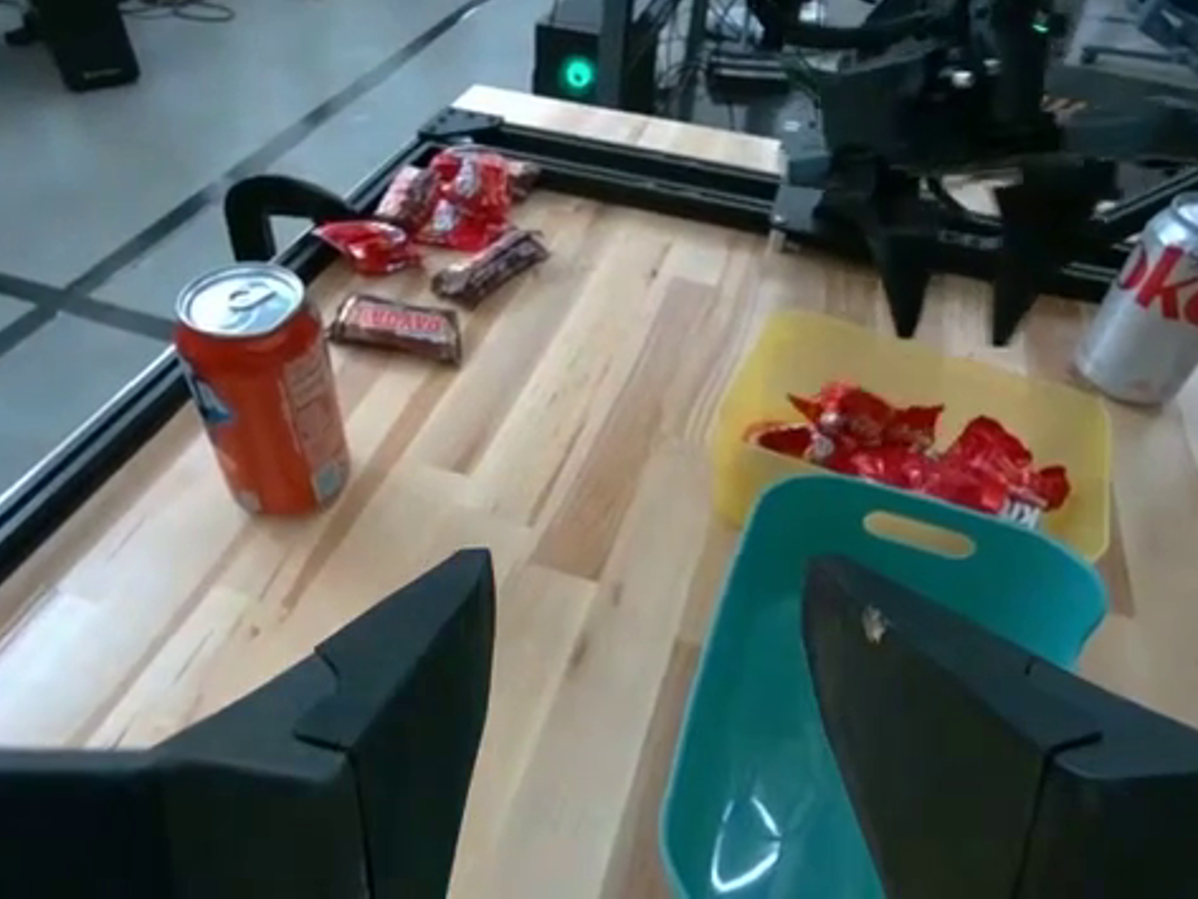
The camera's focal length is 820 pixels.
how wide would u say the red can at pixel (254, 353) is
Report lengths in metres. Around 0.062 m across.
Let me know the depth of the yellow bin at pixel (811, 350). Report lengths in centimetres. The camera is 48.6 cm from the yellow bin at pixel (811, 350).
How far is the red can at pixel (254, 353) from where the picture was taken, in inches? Around 14.1 in.
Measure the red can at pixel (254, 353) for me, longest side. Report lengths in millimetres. I'd say 128 mm.
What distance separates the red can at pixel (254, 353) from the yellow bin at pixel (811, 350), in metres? Around 0.307 m, point to point.
